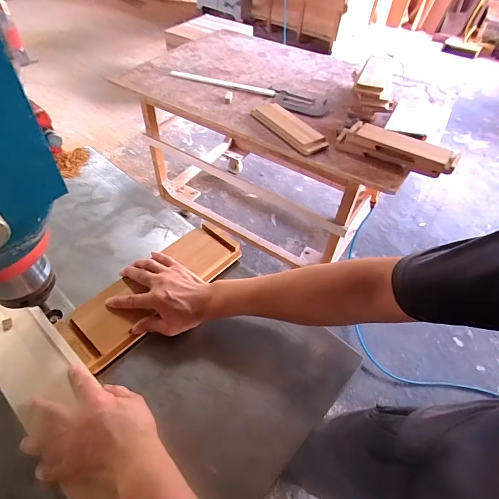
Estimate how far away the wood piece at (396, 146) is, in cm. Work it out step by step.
Endpoints: (340, 133), (455, 166)
Real span ≈ 36.1 cm
Span in pixels = √((455 − 340)² + (166 − 133)²) = 120 px
Focal length ≈ 330 px
Depth = focal length × real span ÷ span in pixels = 330 × 36.1 ÷ 120 = 99.3 cm
